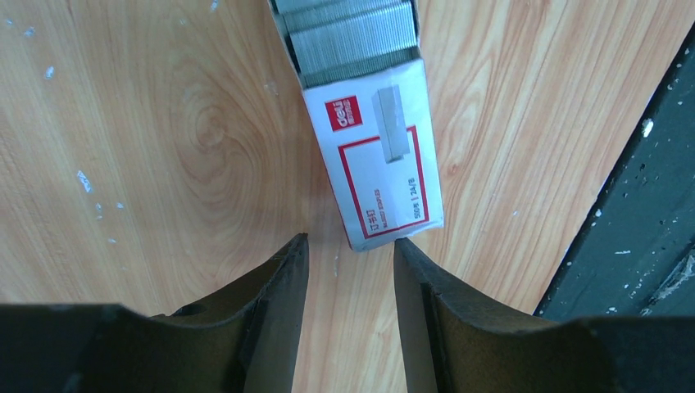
### what is distance between the point at [91, 286] and the point at [278, 320]
(Unit: centimetres)
11.6

### Which lies at the greater depth: the point at [419, 179] or the point at [91, 286]?
point at [91, 286]

### the depth at the point at [283, 190] in centimetres?
13.8

### Now find how far the point at [287, 38] is from the point at [176, 133]. (Unit: centimetres)
5.2

### When you look at this picture and think about how far things are from the camera, which would you say is nearer, the point at [471, 132] or the point at [278, 320]?
point at [278, 320]

### Tell me the distance between the camera and the point at [287, 38]. (Unit: centimetres)
9.9

